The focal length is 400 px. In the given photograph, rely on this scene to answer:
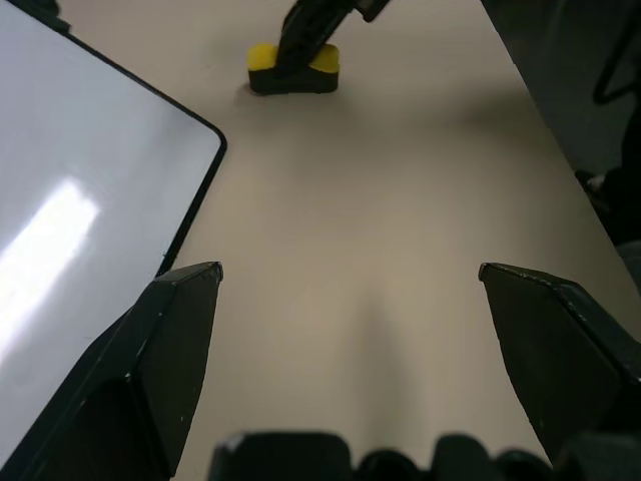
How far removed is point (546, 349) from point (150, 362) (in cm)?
7.1

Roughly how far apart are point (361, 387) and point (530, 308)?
0.301ft

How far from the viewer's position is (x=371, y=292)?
18.6 cm

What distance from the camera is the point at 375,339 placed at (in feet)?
0.558

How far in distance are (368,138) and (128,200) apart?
154 mm

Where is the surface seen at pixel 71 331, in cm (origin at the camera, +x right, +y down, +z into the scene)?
(-9.4, 3.3, 14.7)

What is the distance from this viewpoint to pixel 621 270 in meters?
0.192

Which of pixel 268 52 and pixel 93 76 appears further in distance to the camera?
pixel 268 52

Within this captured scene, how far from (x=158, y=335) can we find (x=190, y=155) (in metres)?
0.183

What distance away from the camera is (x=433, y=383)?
156 millimetres

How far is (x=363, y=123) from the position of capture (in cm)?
27.7

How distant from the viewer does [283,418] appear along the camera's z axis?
14.9 cm

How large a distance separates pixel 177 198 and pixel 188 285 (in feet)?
0.460

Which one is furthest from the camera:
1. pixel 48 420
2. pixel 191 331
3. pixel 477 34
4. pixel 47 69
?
pixel 477 34

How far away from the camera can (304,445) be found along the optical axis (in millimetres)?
52

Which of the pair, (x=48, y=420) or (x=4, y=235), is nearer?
(x=48, y=420)

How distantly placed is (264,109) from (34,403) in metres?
0.227

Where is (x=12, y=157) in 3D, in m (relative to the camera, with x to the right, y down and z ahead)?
(-0.132, -0.037, 0.166)

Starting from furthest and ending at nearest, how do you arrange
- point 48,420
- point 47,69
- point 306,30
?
point 306,30 → point 47,69 → point 48,420

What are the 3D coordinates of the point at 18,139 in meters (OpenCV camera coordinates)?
(-0.134, -0.046, 0.172)

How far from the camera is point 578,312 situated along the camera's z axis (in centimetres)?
6.8

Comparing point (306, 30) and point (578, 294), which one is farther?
point (306, 30)

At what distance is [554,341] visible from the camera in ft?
0.238
